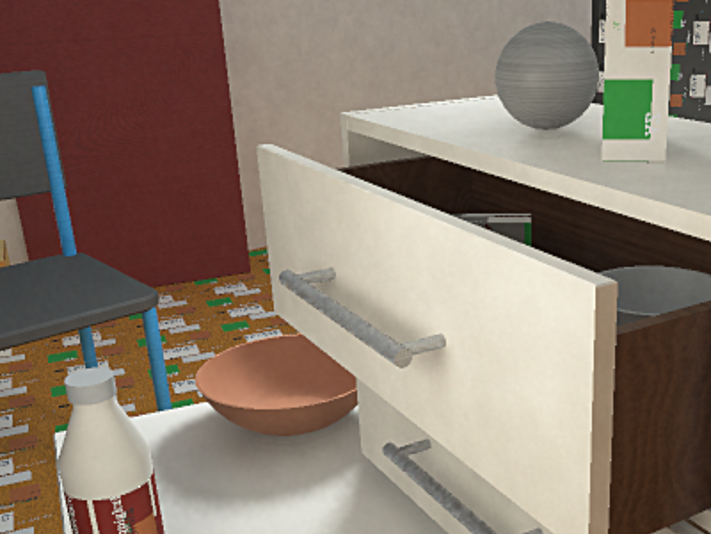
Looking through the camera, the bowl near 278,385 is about 39.5 inches away.
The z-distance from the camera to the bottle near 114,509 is 24.4 inches.
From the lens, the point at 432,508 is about 28.5 inches away.
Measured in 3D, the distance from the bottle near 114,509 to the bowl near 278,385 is 15.5 inches.
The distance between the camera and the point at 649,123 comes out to 20.7 inches.
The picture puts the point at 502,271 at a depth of 17.3 inches.
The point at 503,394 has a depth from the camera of 18.1 inches.
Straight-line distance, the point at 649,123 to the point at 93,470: 16.1 inches.
